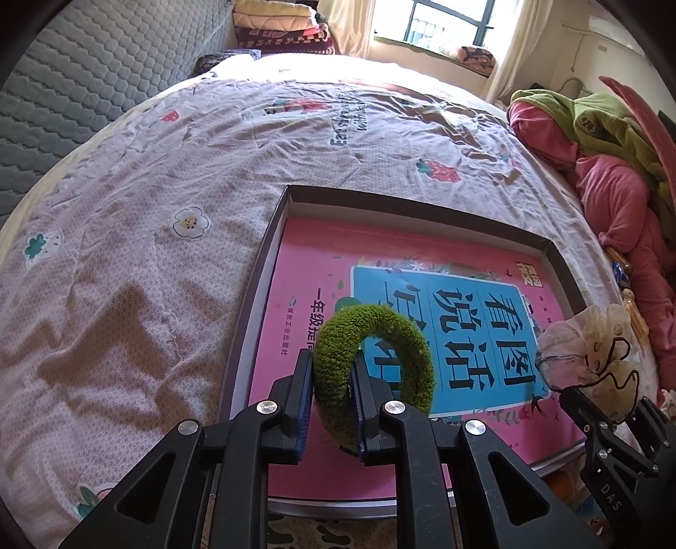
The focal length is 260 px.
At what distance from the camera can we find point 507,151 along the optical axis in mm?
432

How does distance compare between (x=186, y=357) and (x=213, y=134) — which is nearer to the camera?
(x=186, y=357)

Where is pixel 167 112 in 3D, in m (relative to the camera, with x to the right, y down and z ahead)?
(-0.315, -0.334, 0.331)

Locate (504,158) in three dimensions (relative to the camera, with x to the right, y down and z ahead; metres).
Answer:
(0.353, -0.271, 0.404)

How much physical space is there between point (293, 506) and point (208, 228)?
0.681 feet

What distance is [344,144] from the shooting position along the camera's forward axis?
0.313m

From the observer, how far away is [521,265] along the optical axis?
0.227 metres

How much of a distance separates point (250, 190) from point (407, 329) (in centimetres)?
19.9

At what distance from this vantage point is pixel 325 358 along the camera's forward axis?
0.099 m

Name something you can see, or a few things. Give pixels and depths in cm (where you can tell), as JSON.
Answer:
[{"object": "grey quilted headboard", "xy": [85, 85]}, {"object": "pink book", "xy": [317, 262], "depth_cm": 19.7}, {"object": "shallow dark-rimmed box", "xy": [423, 207], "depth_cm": 21.8}, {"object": "floral bedspread", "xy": [148, 211], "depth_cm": 19.1}, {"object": "fuzzy green scrunchie", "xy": [376, 363], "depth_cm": 15.4}]

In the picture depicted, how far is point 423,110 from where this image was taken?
0.456m

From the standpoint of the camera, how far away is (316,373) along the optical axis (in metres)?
0.099

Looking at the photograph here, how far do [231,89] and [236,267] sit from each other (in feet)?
1.640

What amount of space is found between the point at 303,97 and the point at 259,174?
0.300 m

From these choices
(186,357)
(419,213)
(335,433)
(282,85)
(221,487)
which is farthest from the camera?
(282,85)

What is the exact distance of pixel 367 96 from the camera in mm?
459

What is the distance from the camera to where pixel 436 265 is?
0.210 meters

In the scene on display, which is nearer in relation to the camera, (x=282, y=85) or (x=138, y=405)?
(x=138, y=405)
